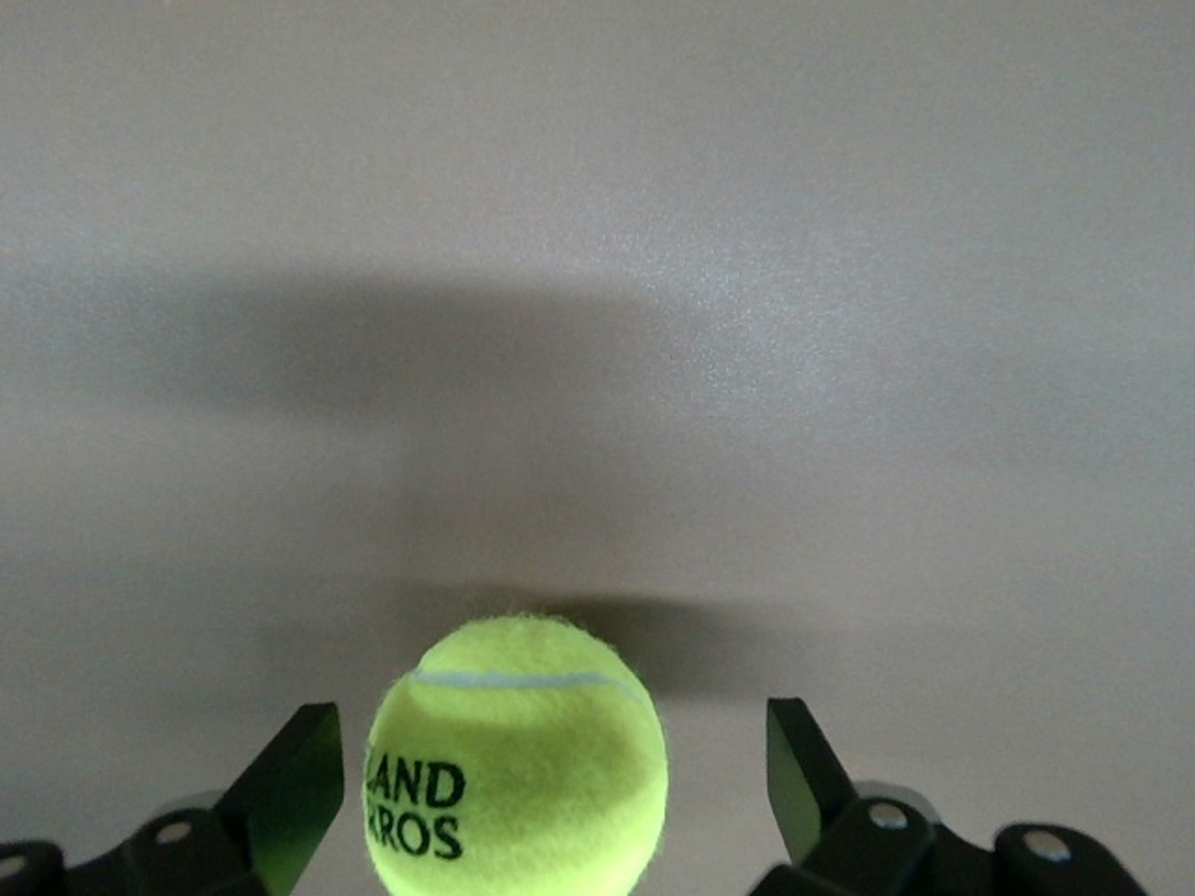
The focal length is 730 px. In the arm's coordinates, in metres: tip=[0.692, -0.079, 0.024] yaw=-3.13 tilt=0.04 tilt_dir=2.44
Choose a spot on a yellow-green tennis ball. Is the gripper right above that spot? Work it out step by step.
Yellow-green tennis ball: pixel (514, 758)
Where the gripper would land: (554, 714)
Offset right in the picture ≈ -0.007 m
Offset up in the picture ≈ 0.007 m (as if seen from straight overhead; perspective puts the point's pixel below the landing spot)
Picture right, in the arm's axes = (cos(yaw), sin(yaw)) = (cos(-3.13), sin(-3.13)) = (-1.000, -0.012)
Picture up, in the arm's axes = (-sin(yaw), cos(yaw)) = (0.012, -1.000)
Move = offset right × picture right + offset up × picture up = -0.007 × (-1.000, -0.012) + 0.007 × (0.012, -1.000) = (0.007, -0.007) m
Target = tip + move = (0.692, -0.079) + (0.007, -0.007) = (0.699, -0.086) m
Distance to move = √(0.007² + (-0.007)²) = 0.010 m
Lined up (within 0.02 m)? 0.010 < 0.02, so yes
